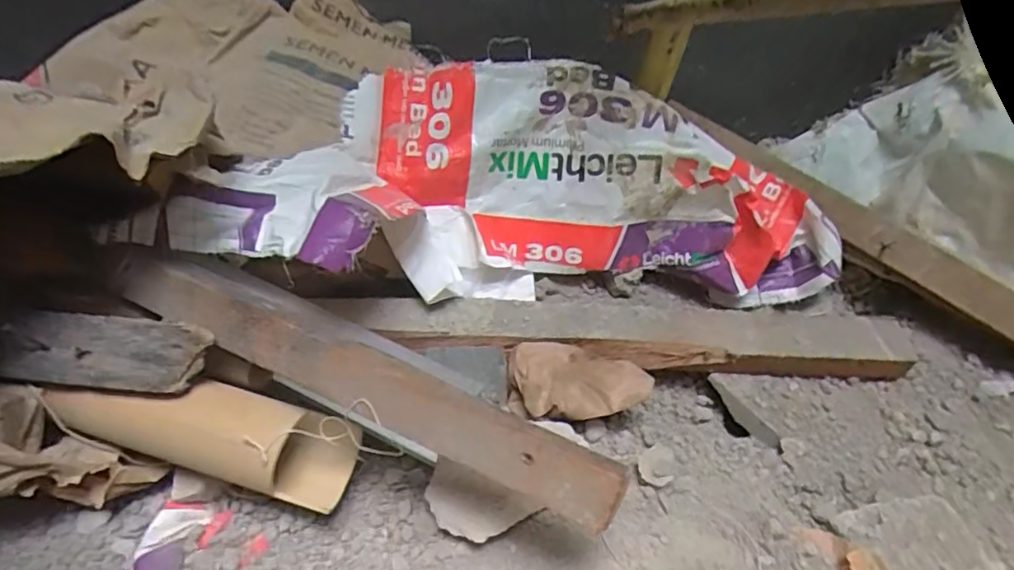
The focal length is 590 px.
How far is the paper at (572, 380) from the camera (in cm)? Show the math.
Edge pixels: (508, 376), (653, 387)
True size ≈ 13.6 cm
Size in pixels = √((653 - 508)² + (387 - 376)²) = 145 px
Distance from the camera = focal length × true size / size in pixels = 590 × 13.6 / 145 = 55.3 cm
